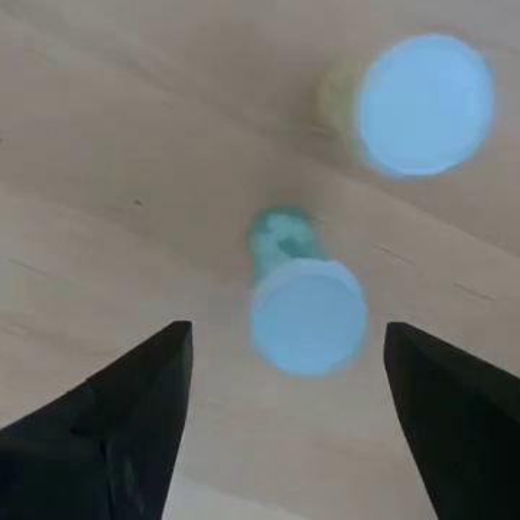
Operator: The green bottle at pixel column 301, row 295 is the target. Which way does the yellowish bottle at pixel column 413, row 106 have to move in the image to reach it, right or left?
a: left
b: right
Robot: a
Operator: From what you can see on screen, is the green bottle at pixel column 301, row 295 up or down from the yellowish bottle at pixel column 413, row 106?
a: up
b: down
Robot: b
